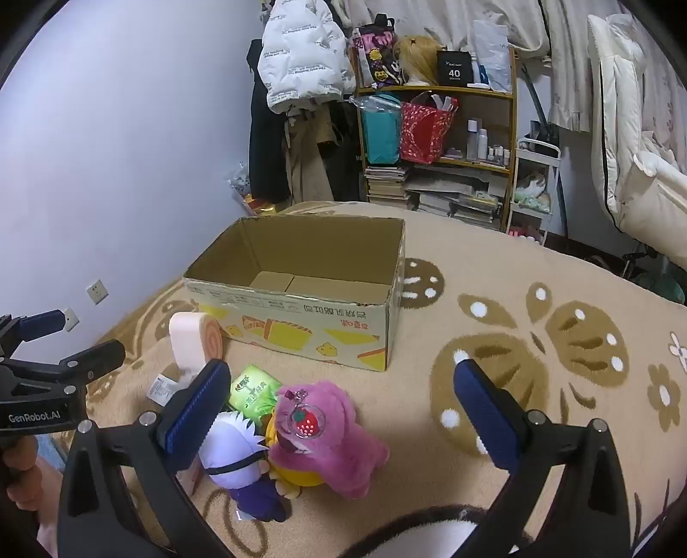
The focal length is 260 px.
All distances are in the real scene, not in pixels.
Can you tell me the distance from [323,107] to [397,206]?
597 millimetres

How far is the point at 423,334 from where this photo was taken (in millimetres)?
313

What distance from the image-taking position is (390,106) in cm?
90.2

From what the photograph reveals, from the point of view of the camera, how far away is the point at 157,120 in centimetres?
79.3

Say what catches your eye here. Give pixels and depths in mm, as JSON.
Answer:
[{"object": "pink plush", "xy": [326, 438], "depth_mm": 155}]

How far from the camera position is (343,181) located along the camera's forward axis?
126.1 cm

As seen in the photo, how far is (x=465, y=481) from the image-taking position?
6.82 inches

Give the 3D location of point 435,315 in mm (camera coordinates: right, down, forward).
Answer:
(121, 40, 332)

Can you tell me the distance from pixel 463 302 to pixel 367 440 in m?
0.24

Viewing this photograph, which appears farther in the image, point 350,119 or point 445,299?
point 350,119

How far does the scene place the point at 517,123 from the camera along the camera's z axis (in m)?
0.70

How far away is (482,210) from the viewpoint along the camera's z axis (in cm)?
103.3

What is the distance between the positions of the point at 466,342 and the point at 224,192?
131.7cm

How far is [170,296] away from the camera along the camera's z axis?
17.58 inches

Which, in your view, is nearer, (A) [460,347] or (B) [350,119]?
(A) [460,347]

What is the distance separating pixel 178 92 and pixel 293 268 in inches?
46.14

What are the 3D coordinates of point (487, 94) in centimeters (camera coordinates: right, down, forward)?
(56.2, -73.8, 71.2)

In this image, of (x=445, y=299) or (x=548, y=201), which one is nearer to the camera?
(x=445, y=299)
